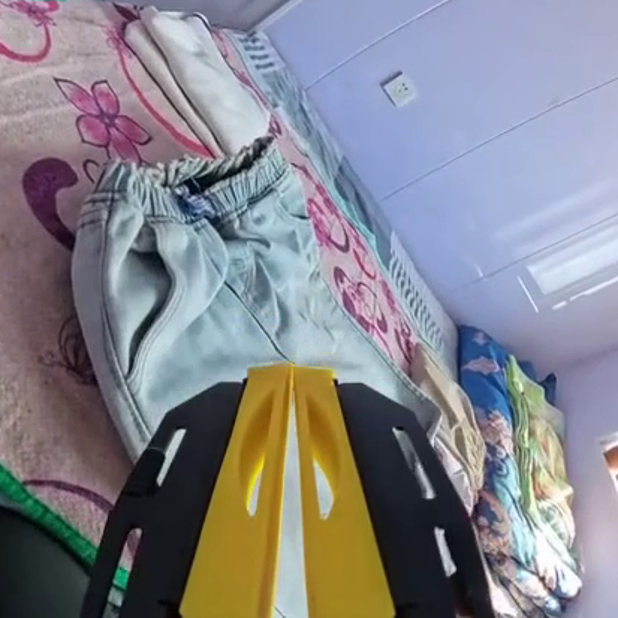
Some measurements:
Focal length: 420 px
A string stretched from the spot at pixel x=433, y=159 to the spot at pixel x=18, y=470 would measure 182.1 cm.
Measured from the camera, the spot at pixel x=587, y=344 is 203.4 cm away.
As far as I can tell, the spot at pixel x=566, y=48 is 136.6 cm from the camera.
The range from the camera to the spot at pixel x=433, y=159 is 172.2 cm.
The estimated depth of the spot at pixel x=178, y=214 from the camera is 38.1 cm.
